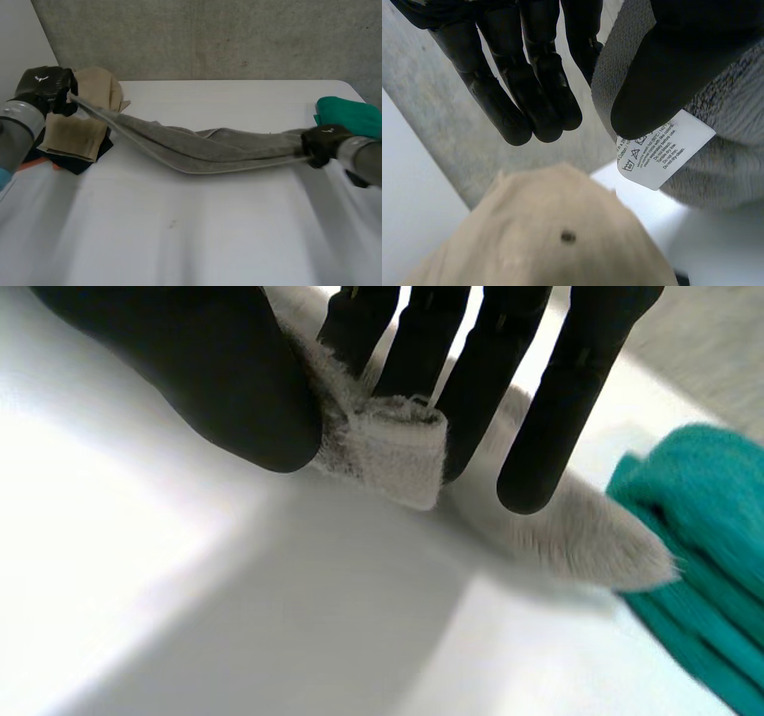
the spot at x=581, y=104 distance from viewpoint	62 cm
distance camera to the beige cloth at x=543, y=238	24 cm
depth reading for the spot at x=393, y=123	52 cm
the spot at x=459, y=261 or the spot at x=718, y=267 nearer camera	the spot at x=459, y=261
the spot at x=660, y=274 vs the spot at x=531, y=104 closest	the spot at x=531, y=104
